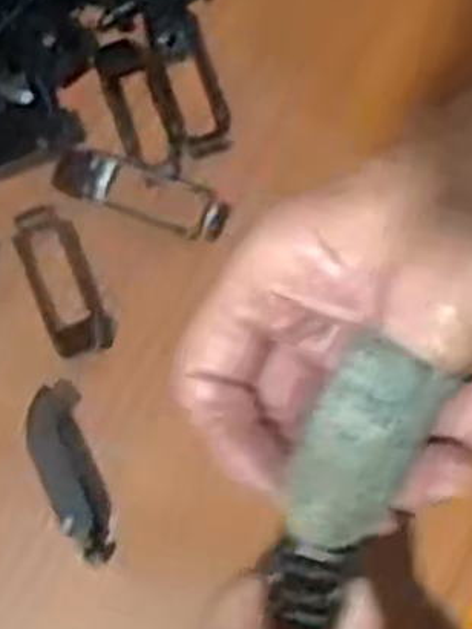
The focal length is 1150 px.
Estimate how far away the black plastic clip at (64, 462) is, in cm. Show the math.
Edge pixels: (43, 385), (95, 564)
Real size ≈ 5.7 cm
Size in pixels = √((95 - 43)² + (564 - 385)²) = 186 px
Depth = focal length × real size / size in pixels = 1150 × 5.7 / 186 = 35.2 cm
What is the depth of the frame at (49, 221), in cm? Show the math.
Edge pixels: (29, 208), (91, 352)
Real size ≈ 5.1 cm
Size in pixels = √((91 - 29)² + (352 - 208)²) = 157 px
Depth = focal length × real size / size in pixels = 1150 × 5.1 / 157 = 37.4 cm
